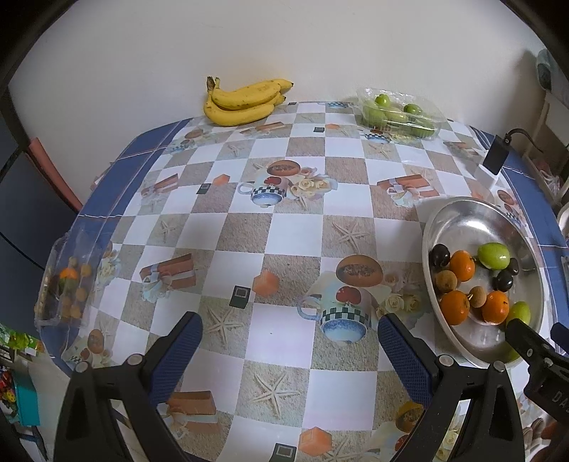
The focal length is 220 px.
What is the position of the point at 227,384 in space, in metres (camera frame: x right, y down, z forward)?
(-0.062, 0.137, 0.186)

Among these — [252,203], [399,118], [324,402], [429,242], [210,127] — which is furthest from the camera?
[210,127]

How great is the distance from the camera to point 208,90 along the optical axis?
0.40 metres

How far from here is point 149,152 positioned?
45.5cm

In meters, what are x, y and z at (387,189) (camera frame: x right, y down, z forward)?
(0.145, -0.089, 0.287)

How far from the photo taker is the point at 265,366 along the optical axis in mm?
194

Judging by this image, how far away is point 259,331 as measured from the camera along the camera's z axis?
21.3 cm

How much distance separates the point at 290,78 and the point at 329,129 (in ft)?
0.68

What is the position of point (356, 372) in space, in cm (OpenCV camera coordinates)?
(6.5, 11.8, 18.1)

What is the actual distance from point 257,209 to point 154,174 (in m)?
0.28

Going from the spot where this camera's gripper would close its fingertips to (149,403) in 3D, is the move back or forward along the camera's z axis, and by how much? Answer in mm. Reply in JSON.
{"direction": "back", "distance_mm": 88}

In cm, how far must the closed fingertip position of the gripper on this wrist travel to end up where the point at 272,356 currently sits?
10.0

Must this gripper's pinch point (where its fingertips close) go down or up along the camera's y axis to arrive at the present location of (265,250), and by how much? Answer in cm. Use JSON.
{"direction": "up", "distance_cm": 3.5}

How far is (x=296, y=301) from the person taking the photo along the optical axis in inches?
8.82

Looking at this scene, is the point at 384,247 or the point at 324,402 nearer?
the point at 324,402

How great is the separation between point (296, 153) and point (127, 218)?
0.34 m

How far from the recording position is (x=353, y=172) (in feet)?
1.02

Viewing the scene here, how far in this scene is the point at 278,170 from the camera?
13.04 inches

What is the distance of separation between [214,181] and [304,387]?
0.33 m

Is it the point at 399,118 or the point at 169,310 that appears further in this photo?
the point at 399,118

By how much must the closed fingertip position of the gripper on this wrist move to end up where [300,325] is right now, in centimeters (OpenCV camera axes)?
(1.2, 4.1, 8.1)

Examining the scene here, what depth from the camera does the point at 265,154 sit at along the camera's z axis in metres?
0.36

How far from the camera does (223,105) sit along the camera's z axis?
40.7cm

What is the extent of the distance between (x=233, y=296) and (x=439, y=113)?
0.53 meters

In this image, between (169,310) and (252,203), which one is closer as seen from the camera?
(169,310)

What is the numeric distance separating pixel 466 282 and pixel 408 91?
48.3 centimetres

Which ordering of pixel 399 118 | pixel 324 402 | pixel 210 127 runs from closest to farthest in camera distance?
1. pixel 324 402
2. pixel 399 118
3. pixel 210 127
